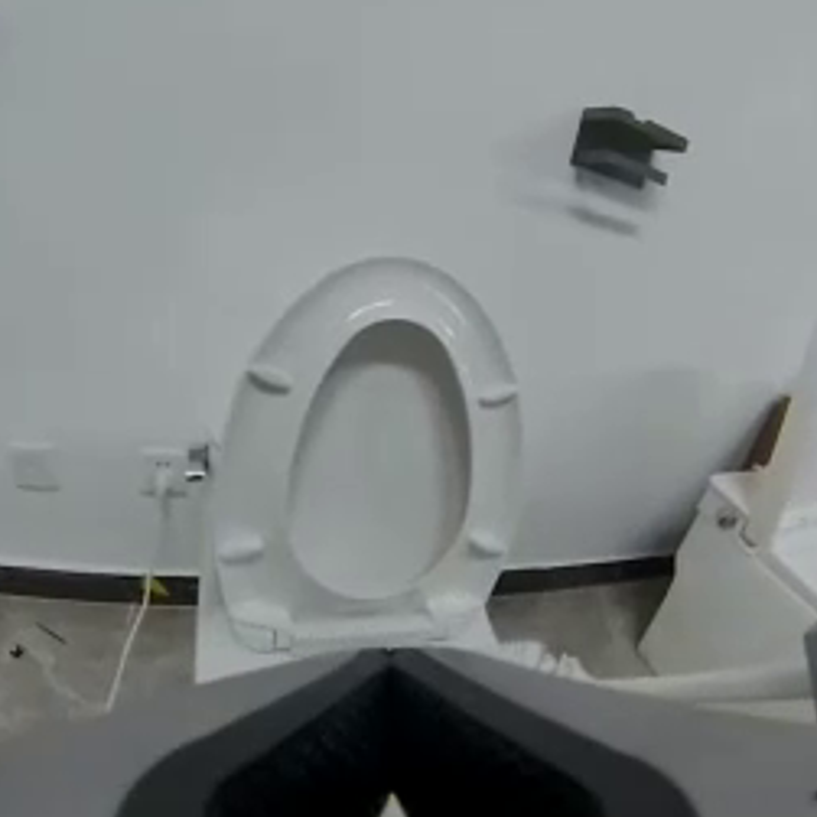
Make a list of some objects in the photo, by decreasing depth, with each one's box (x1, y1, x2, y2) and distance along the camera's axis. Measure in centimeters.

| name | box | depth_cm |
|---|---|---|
| white wall outlet | [140, 446, 189, 498] | 84.5 |
| white wall outlet | [10, 443, 62, 492] | 80.4 |
| black toilet paper holder | [570, 107, 690, 189] | 70.0 |

